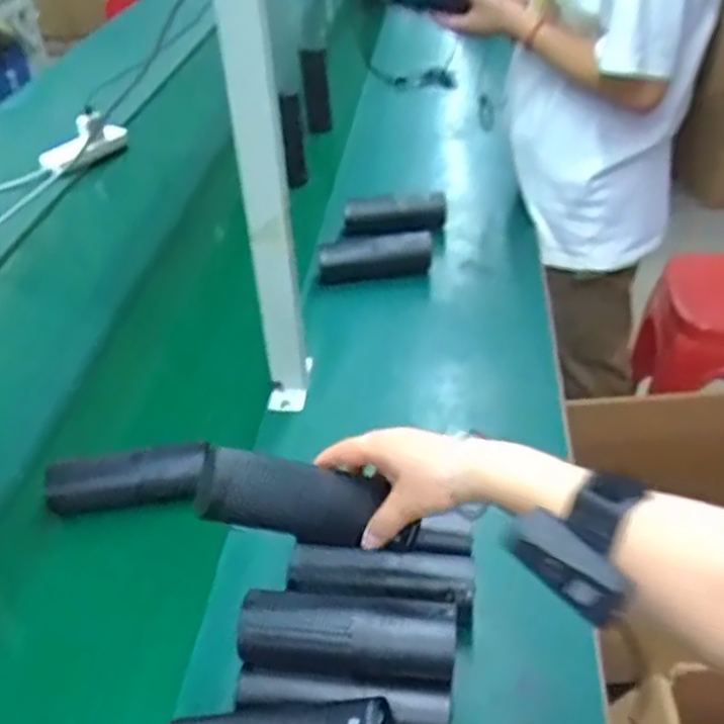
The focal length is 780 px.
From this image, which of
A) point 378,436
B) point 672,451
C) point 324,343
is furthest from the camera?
point 672,451

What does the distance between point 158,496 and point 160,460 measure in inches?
1.48

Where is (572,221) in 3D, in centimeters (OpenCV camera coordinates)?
(34.1, -22.7, 125.7)

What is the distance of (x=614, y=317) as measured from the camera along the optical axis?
139.2cm

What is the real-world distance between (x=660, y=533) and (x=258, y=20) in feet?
1.760

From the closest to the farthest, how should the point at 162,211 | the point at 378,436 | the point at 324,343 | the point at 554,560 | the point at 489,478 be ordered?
the point at 554,560, the point at 489,478, the point at 378,436, the point at 324,343, the point at 162,211

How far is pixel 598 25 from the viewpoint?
118.7 cm

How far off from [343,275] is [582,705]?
691 mm

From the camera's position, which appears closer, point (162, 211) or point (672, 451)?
point (672, 451)

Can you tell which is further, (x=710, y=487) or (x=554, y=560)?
(x=710, y=487)

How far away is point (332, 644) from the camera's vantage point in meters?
0.576

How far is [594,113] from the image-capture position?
1.266 m

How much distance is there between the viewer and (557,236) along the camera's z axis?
1276 mm

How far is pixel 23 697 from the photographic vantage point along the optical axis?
887 mm

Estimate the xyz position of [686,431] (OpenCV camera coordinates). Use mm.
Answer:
(604, 129, 1447)

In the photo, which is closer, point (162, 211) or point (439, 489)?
point (439, 489)

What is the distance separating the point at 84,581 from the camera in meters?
0.916

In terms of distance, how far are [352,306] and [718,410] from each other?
0.773 meters

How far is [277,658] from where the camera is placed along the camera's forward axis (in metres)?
0.583

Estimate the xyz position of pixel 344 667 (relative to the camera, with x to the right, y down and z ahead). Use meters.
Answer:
(-0.013, 0.229, 0.580)

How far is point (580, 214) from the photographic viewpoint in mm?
1245

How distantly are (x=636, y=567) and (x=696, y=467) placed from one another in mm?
1145

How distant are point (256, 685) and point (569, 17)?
1.051 metres
